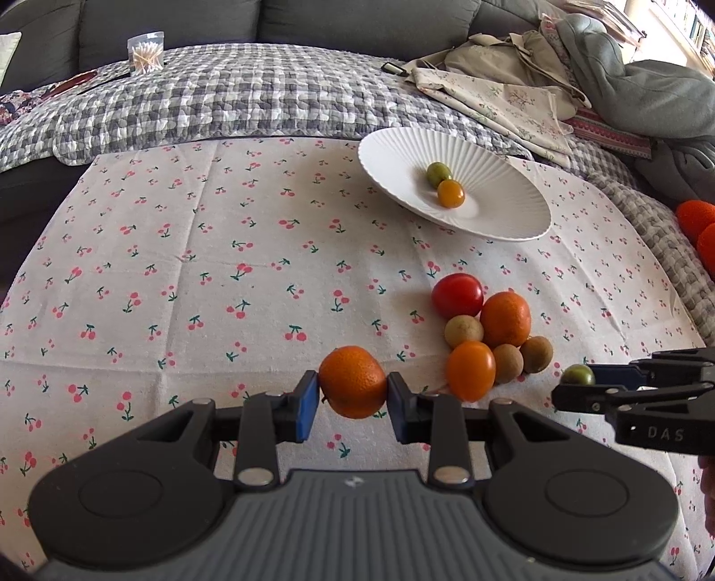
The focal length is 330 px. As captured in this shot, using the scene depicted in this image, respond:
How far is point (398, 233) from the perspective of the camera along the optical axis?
0.291 m

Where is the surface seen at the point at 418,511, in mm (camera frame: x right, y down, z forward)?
(12, 38, 50)

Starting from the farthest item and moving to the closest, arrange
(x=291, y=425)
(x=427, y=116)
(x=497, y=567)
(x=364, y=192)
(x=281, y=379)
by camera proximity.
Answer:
(x=427, y=116) > (x=364, y=192) > (x=281, y=379) > (x=291, y=425) > (x=497, y=567)

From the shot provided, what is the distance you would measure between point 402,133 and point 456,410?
1.176ft

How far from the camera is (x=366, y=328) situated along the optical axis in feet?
0.738

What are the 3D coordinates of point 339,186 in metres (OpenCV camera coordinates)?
(-0.014, -0.117, 0.327)

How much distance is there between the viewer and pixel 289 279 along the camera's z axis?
243 mm

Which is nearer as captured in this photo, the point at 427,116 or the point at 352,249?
the point at 352,249

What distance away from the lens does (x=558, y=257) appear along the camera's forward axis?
12.77 inches

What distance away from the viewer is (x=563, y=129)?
51.8cm

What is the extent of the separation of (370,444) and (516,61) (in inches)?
33.72

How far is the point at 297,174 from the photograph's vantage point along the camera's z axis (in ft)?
1.087

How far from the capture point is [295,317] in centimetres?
22.3

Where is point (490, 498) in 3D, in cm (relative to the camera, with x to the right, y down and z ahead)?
(2.6, 3.7, 5.1)

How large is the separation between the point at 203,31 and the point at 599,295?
1.000 meters

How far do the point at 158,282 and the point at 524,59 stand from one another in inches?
33.86

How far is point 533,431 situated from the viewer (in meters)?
0.076

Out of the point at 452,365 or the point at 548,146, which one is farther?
the point at 548,146

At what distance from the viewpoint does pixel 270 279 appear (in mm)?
241

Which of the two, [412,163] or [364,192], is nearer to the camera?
[364,192]

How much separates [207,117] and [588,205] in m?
0.563

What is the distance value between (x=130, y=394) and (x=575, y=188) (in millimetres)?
612

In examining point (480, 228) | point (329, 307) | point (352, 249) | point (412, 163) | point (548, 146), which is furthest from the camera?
point (548, 146)
